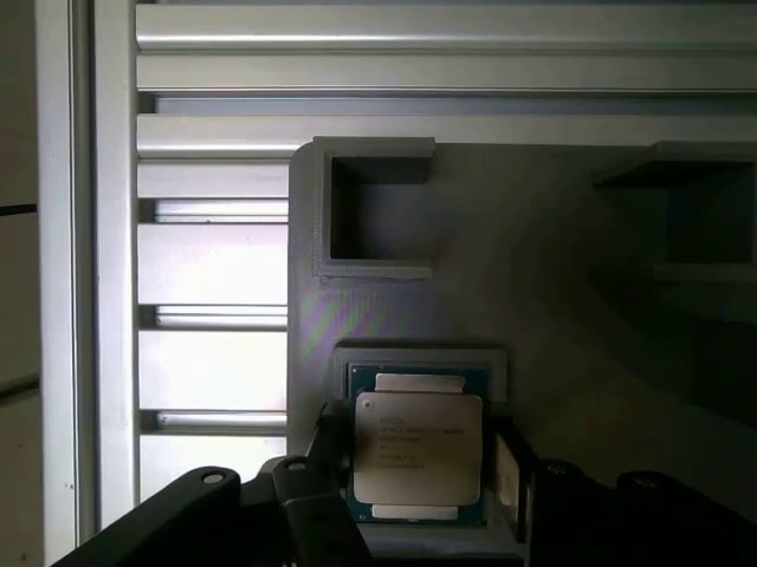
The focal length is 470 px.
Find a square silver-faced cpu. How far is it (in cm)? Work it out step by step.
Position in the image: (419, 442)
Endpoints: (356, 453), (481, 453)
Apparent size = 481 - 356 = 125 px
Real size ≈ 4.2 cm
Depth = focal length × real size / apparent size = 470 × 4.2 / 125 = 15.8 cm
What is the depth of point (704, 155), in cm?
12.7
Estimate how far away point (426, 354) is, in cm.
15.5
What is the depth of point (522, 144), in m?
0.16
